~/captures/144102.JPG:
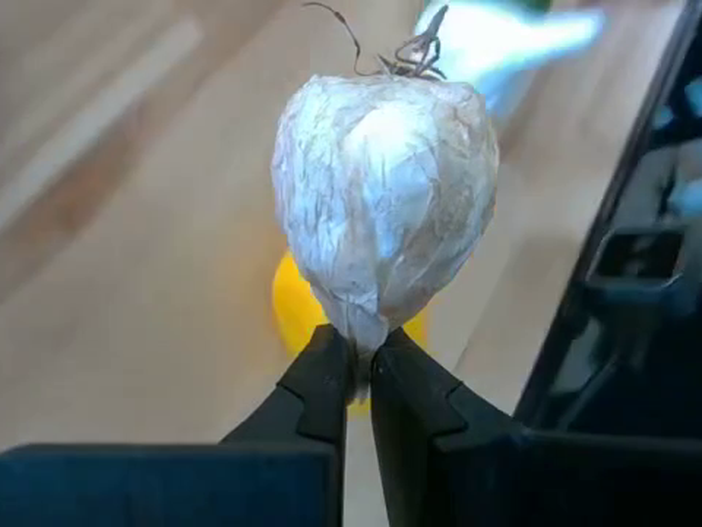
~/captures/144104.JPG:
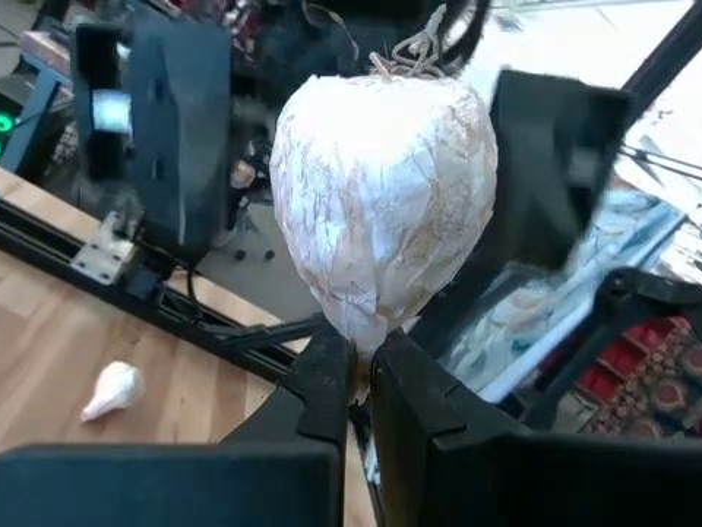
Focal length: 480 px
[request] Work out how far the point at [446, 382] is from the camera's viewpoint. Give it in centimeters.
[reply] 7.7 centimetres
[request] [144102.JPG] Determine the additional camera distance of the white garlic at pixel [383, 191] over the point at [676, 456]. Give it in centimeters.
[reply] 4.4 centimetres
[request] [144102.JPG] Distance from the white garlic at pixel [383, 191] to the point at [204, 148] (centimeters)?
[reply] 11.0 centimetres
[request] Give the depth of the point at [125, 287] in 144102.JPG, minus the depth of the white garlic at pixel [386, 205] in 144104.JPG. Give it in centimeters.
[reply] 6.6 centimetres
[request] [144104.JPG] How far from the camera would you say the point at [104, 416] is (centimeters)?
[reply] 42.9 centimetres
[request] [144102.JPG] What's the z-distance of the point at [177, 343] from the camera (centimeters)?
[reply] 15.9 centimetres
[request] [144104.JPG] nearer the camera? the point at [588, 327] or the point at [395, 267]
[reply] the point at [395, 267]
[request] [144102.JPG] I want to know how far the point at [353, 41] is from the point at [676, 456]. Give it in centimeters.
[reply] 21.2 centimetres
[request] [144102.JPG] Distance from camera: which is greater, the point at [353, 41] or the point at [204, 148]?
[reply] the point at [353, 41]
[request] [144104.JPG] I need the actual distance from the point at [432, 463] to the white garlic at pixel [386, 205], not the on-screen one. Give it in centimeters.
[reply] 4.3 centimetres
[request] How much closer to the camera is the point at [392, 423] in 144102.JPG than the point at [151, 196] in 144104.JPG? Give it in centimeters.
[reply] 7.8 centimetres
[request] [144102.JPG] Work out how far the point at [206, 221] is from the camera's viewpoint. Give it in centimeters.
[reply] 16.8 centimetres
